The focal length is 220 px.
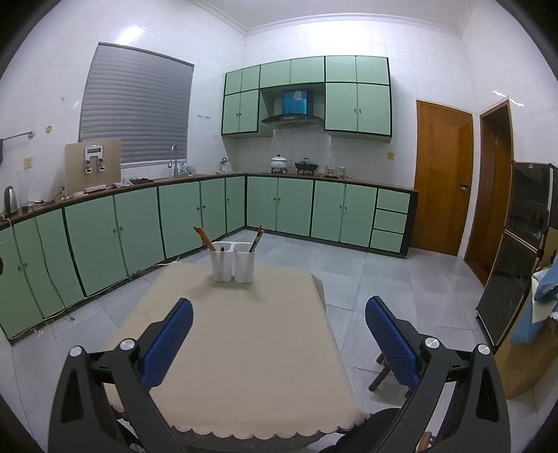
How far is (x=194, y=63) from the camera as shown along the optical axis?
6.540 ft

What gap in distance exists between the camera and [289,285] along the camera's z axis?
2.371 ft

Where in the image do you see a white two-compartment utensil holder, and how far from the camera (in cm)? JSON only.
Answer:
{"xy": [228, 261], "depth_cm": 68.4}

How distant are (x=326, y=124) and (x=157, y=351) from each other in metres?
2.62

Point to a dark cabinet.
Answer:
(516, 251)

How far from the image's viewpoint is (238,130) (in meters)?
2.75

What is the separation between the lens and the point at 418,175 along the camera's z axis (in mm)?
2292

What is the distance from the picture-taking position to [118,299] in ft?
4.07

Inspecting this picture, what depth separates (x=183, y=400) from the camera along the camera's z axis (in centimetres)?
28.5

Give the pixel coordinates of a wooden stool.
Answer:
[384,370]

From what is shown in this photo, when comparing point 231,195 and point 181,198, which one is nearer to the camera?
point 181,198

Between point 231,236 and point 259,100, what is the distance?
1.91 meters

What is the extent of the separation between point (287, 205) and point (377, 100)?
171.6 cm

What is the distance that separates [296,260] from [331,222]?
679 mm

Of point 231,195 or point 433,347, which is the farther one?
point 231,195

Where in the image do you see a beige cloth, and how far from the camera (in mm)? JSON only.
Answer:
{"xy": [244, 331], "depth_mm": 499}

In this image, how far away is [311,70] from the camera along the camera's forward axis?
80.93 inches

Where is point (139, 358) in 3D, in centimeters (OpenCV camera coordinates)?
(-5.6, 4.9, 6.3)

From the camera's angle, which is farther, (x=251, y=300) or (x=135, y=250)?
(x=135, y=250)

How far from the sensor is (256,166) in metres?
3.23

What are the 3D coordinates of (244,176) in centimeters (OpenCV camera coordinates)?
(-45.6, -81.4, 275.5)
